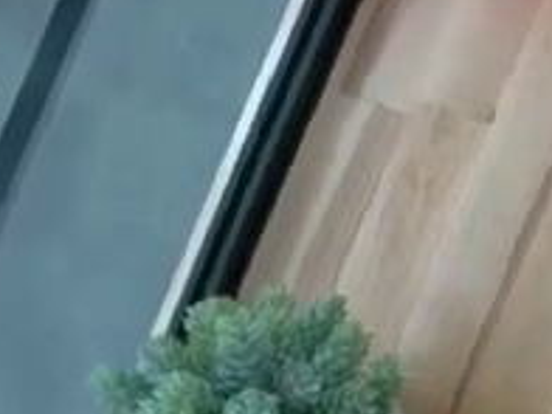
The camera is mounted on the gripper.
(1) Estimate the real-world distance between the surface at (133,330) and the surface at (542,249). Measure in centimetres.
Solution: 124.5
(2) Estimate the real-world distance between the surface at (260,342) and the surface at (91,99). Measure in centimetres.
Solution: 146.1
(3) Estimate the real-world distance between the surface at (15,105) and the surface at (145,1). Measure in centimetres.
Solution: 32.6
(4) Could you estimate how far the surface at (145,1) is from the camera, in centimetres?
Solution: 174.7
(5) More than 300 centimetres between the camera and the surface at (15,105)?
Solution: No
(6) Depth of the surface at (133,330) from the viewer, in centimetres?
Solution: 159.9
